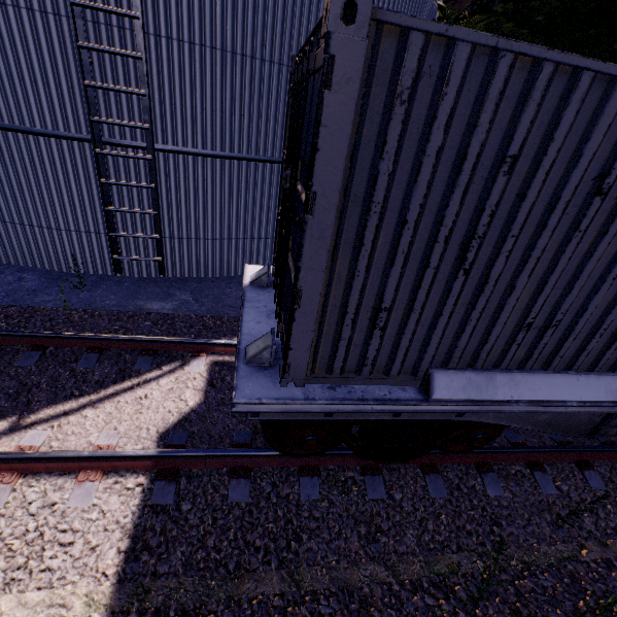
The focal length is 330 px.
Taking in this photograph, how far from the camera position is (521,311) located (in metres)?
2.95

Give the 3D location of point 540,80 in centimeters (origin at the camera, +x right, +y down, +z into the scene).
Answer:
(140, -137, 201)

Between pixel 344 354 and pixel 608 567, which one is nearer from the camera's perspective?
pixel 344 354

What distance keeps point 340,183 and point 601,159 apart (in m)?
1.89

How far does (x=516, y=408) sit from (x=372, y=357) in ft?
5.37

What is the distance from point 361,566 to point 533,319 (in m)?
2.90

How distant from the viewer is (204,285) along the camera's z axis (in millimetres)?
7789

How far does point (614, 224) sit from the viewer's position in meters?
2.57

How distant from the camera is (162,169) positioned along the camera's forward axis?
22.1 ft

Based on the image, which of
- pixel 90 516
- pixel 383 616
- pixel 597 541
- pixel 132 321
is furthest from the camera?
pixel 132 321

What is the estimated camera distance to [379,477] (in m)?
3.89

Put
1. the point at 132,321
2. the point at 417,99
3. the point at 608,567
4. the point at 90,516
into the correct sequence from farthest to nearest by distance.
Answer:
the point at 132,321, the point at 608,567, the point at 90,516, the point at 417,99

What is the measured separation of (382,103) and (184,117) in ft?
19.0

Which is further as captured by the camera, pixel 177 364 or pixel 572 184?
pixel 177 364

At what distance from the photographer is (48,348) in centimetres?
502

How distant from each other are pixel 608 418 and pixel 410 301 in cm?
308

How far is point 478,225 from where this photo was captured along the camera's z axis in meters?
2.44

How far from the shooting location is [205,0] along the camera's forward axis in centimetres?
568

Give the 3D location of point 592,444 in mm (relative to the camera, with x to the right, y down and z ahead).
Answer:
(4267, 2045, 4887)

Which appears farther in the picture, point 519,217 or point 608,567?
point 608,567

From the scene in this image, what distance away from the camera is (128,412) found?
424cm

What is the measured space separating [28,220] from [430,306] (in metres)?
8.16

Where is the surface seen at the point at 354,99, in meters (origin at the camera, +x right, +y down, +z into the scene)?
(0.26, -1.19, 1.90)
